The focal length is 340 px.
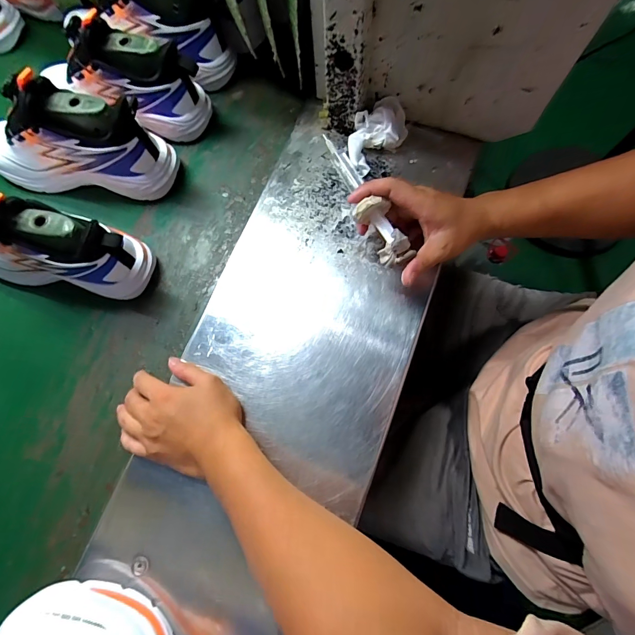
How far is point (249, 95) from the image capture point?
49.8 cm

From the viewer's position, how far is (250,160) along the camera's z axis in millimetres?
475

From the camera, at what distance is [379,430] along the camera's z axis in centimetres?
35.0

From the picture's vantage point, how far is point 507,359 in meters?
0.461

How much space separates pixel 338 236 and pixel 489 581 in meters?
0.492

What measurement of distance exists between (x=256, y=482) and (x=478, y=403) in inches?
12.53

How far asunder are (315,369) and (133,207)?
1.121 feet

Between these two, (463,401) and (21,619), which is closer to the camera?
(21,619)

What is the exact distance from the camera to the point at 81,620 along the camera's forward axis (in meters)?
0.281

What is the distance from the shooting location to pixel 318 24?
0.364 metres

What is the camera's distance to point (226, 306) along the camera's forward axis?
1.301 feet

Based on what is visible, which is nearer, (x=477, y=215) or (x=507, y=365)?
(x=477, y=215)

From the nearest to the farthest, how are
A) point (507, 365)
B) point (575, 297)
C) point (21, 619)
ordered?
point (21, 619) < point (507, 365) < point (575, 297)

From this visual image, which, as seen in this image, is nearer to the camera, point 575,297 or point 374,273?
point 374,273

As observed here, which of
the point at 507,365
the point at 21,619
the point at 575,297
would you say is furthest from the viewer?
the point at 575,297

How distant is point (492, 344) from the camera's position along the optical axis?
1.735ft

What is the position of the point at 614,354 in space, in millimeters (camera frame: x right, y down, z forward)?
(193, 24, 223)

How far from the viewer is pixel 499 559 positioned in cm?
40.6

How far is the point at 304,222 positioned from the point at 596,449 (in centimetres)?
34.2

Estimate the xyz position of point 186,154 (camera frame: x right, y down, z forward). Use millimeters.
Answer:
(-187, -232, 488)

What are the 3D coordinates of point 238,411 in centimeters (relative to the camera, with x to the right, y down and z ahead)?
(-8.0, 9.5, 34.7)

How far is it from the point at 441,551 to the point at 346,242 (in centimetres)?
43.2

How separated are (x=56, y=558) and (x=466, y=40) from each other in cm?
66.3
